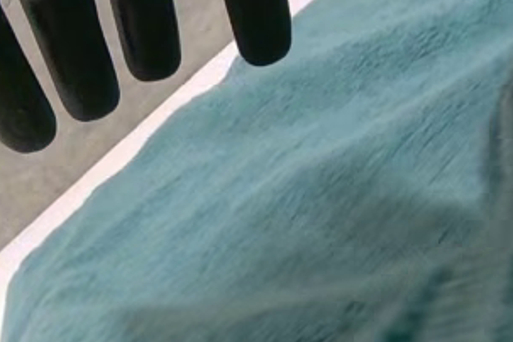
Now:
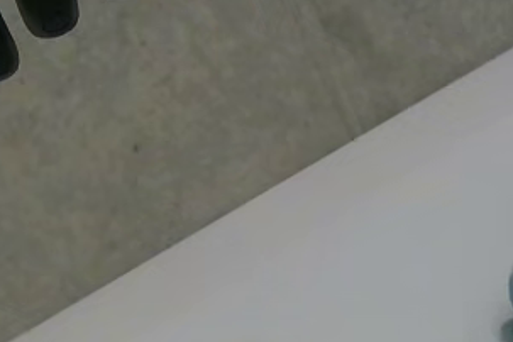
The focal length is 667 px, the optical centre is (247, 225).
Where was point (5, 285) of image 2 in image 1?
out of view
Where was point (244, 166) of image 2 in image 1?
[208, 14]
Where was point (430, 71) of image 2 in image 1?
out of view
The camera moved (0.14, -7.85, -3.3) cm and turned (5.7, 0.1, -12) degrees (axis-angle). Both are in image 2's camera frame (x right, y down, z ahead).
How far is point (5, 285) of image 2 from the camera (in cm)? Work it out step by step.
Match in image 1: out of view, so can't triangulate
Estimated depth ≈ 62.7 cm
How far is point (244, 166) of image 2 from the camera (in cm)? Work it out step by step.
Match in image 1: (208, 14)
Lens distortion: small
With the camera's turn undone = (208, 14) rotated by (-5.7, -0.1, 12) degrees = (245, 81)
Shift in y = 81 - 166 = -85 px
Pixels from centre = 81 - 225 = -144 px
Depth = (focal length × move down - pixels from centre × move ahead) / shift = (667 × (-7.85) - (-144) × (-3.3)) / (-85) = (-5235.95 - 475.2) / (-85) = -5711.15 / (-85) = 67.2 cm
